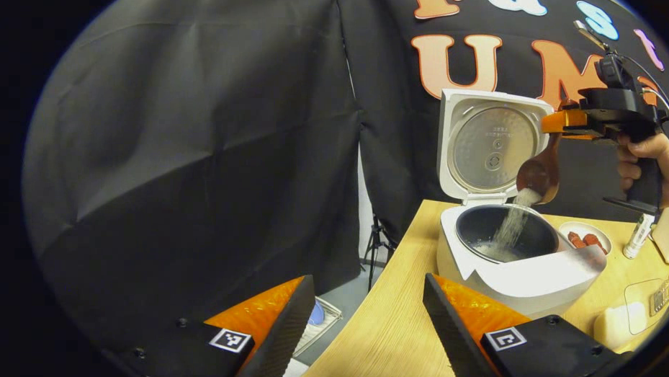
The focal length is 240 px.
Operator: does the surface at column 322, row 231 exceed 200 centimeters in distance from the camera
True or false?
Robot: false
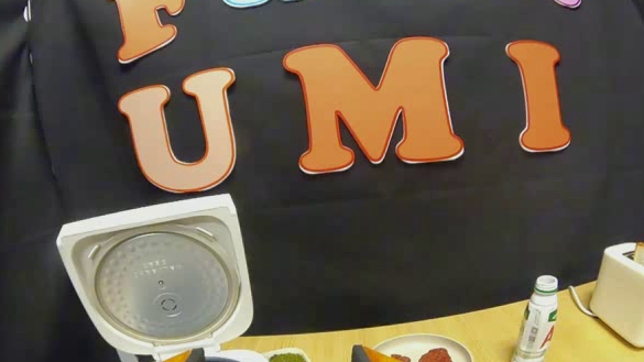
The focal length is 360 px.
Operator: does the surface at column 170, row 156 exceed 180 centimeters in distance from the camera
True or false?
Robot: false
